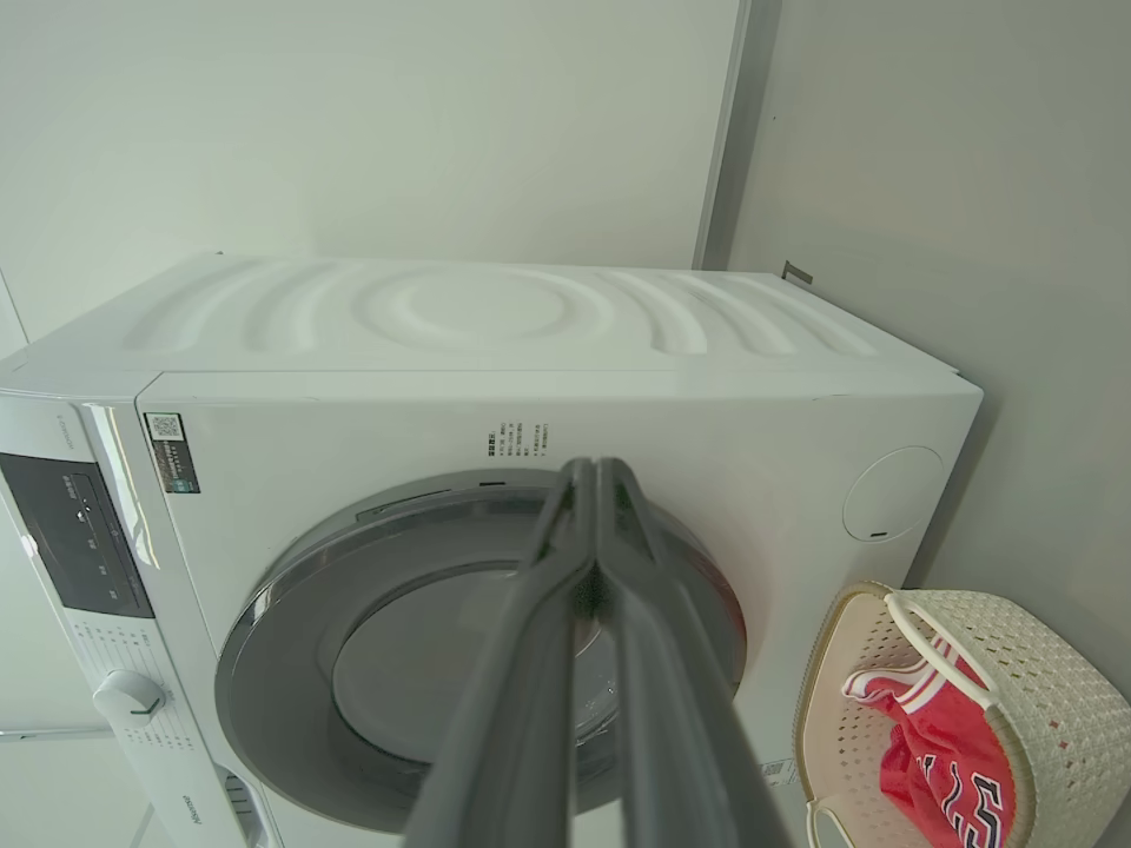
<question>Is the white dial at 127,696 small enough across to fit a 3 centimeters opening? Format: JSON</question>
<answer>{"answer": false}</answer>
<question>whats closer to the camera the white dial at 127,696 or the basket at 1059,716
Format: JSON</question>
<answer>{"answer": "basket"}</answer>
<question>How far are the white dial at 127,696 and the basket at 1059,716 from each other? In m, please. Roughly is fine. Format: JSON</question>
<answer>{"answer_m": 0.72}</answer>
